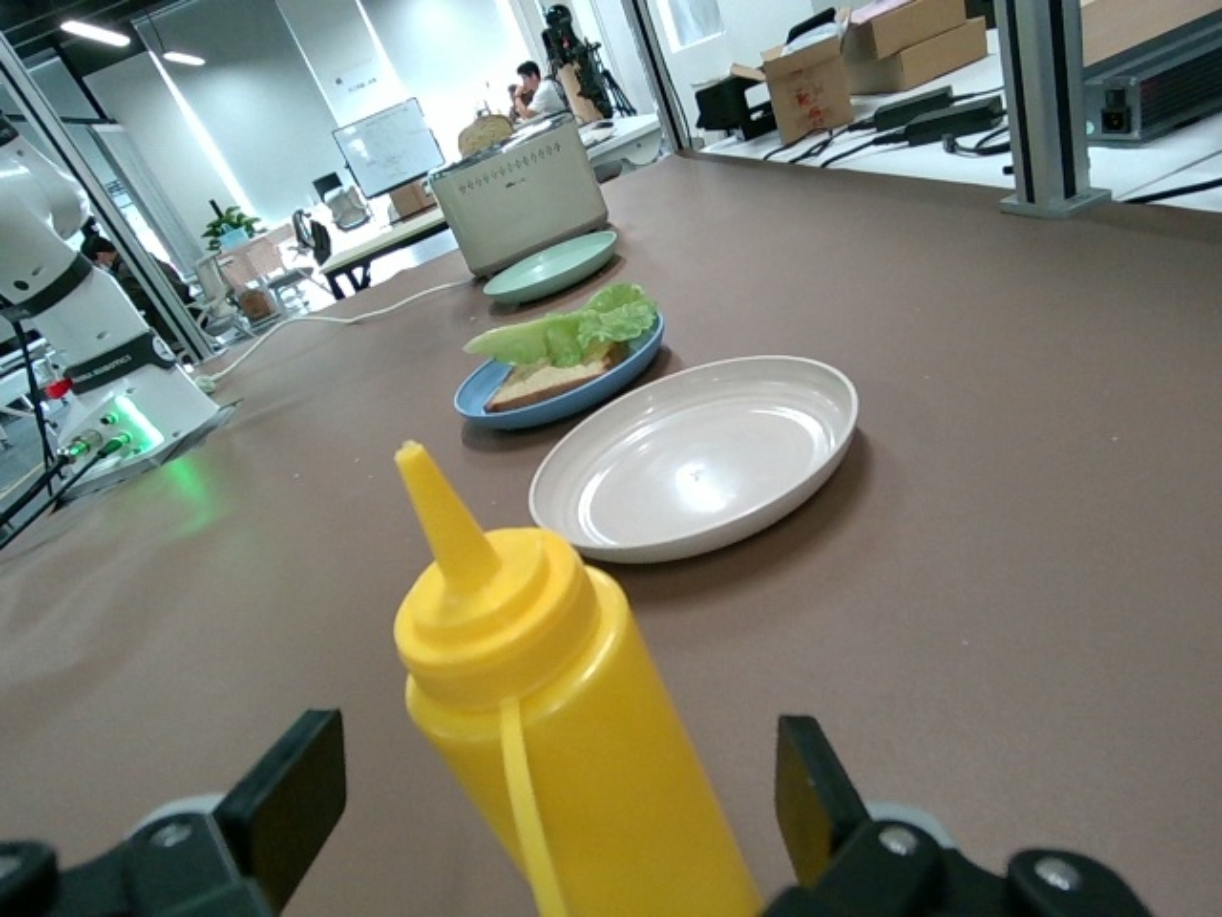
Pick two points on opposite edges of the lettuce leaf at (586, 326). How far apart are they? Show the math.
Physical span ≈ 14.8 cm
Opposite edges: (497, 360), (654, 301)
Span in pixels = √((654 - 497)² + (360 - 301)²) = 168 px
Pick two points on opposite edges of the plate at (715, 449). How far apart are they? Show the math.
Physical span ≈ 18.9 cm
Opposite edges: (536, 521), (856, 401)
Span in pixels = √((856 - 536)² + (521 - 401)²) = 342 px
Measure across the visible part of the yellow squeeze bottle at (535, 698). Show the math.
Physical span ≈ 4.3 cm
Opposite edges: (434, 745), (646, 648)
Span in pixels = √((646 - 434)² + (745 - 648)²) = 233 px
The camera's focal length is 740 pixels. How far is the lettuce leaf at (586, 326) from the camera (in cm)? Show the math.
Depth = focal length × physical span / span in pixels = 740 × 14.8 / 168 = 65.2 cm
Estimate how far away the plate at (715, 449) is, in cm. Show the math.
Depth = focal length × physical span / span in pixels = 740 × 18.9 / 342 = 40.9 cm
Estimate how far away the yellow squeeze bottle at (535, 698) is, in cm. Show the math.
Depth = focal length × physical span / span in pixels = 740 × 4.3 / 233 = 13.7 cm
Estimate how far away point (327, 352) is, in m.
1.198
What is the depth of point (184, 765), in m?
0.385
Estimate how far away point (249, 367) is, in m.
1.340
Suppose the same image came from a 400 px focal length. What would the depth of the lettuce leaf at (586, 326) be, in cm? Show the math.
Depth = focal length × physical span / span in pixels = 400 × 14.8 / 168 = 35.2 cm
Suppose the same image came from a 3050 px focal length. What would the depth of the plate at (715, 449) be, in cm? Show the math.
Depth = focal length × physical span / span in pixels = 3050 × 18.9 / 342 = 168.6 cm
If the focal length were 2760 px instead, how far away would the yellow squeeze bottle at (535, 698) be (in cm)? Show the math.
Depth = focal length × physical span / span in pixels = 2760 × 4.3 / 233 = 50.9 cm
